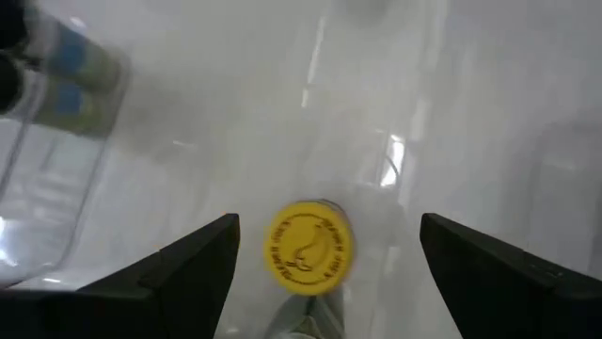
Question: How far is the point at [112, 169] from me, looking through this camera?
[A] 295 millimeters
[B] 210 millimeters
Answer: A

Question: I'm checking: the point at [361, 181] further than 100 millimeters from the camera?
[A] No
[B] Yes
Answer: B

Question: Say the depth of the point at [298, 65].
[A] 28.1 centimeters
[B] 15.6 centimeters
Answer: A

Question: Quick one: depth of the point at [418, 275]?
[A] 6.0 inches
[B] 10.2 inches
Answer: B

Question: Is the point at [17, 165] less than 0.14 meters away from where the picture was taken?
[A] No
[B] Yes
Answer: A

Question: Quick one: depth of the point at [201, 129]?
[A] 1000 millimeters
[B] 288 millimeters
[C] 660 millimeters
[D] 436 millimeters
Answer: B

